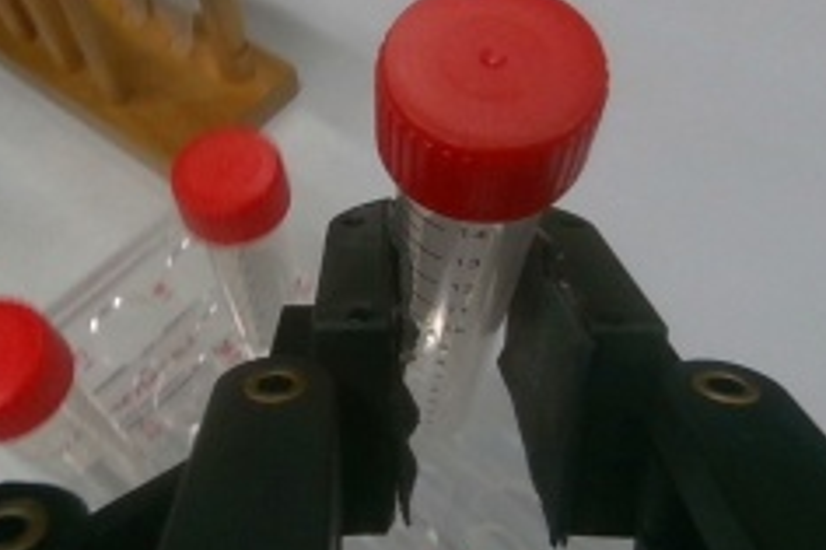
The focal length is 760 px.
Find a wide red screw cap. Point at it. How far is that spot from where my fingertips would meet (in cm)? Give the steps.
Where the fingertips would meet: pixel (440, 271), depth ≈ 11.2 cm
Wide red screw cap: pixel (229, 180), depth ≈ 13.6 cm
Ahead = object depth - fingertip depth = 13.6 - 11.2 = 2.4 cm
Right of the fingertips ≈ -3.6 cm
Down from the fingertips ≈ -1.5 cm
Total distance = √(ahead² + right² + down²) = √(2.4² + (-3.6)² + (-1.5)²) = 4.6 cm
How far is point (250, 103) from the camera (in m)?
0.298
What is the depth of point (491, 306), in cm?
8.6
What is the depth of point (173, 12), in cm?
29.9
